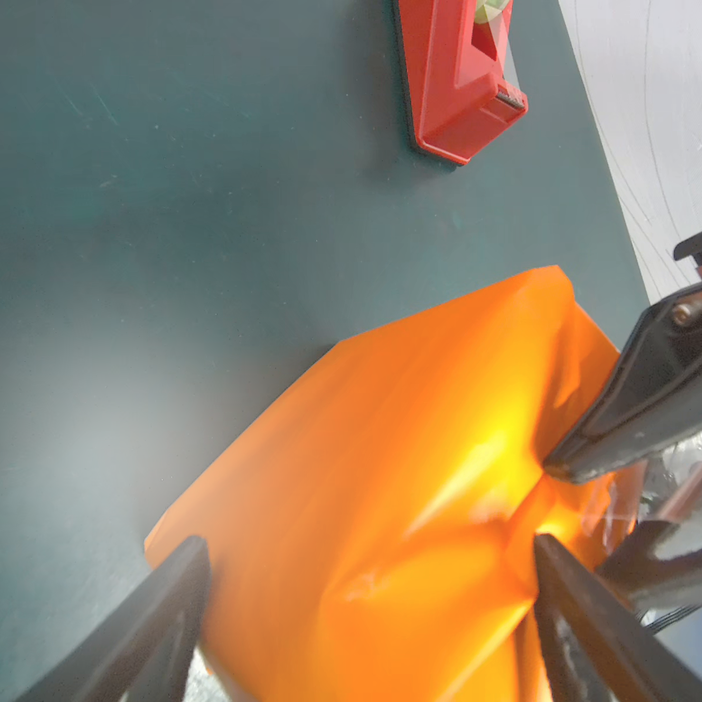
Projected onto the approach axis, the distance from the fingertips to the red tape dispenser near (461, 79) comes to 10 inches.
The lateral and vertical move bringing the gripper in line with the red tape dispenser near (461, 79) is 2 inches to the right and 5 inches up.
